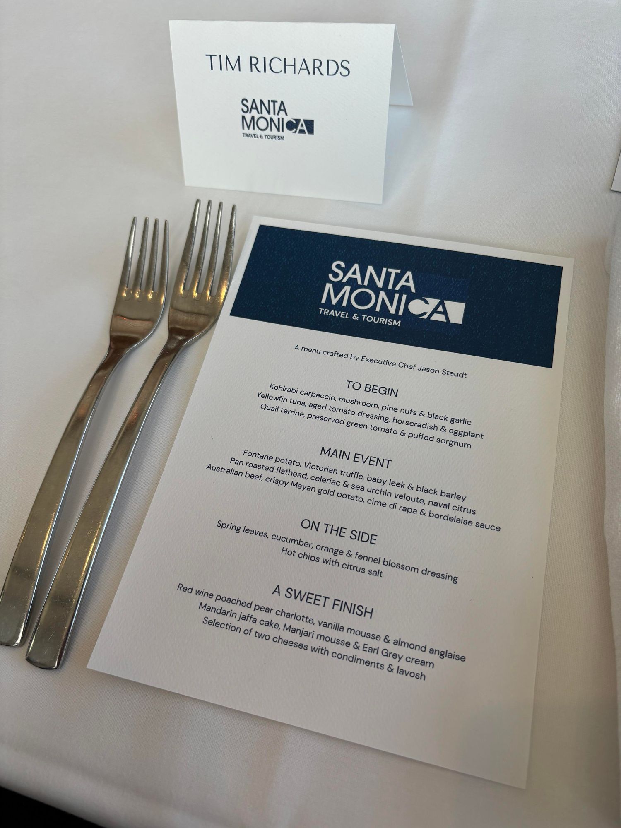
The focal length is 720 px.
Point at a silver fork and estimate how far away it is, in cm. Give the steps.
Pixel: (118, 458)
Edges: (35, 664), (234, 207)
Size in pixels = sqrt((234 - 35)**2 + (664 - 207)**2) = 498 px
True size ~ 18.5 cm
Depth = focal length * true size / size in pixels = 720 * 18.5 / 498 = 26.7 cm
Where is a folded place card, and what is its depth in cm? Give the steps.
Pixel: (287, 104)
Edges: (176, 96), (410, 104)
Size in pixels = sqrt((410 - 176)**2 + (104 - 96)**2) = 234 px
True size ~ 10.7 cm
Depth = focal length * true size / size in pixels = 720 * 10.7 / 234 = 32.9 cm
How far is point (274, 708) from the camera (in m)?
0.233
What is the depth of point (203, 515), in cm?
26.6
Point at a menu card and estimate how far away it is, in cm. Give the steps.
Pixel: (362, 499)
Edges: (312, 727), (415, 238)
Size in pixels = sqrt((415 - 312)**2 + (727 - 238)**2) = 500 px
True size ~ 18.2 cm
Depth = focal length * true size / size in pixels = 720 * 18.2 / 500 = 26.2 cm
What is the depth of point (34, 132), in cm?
39.1
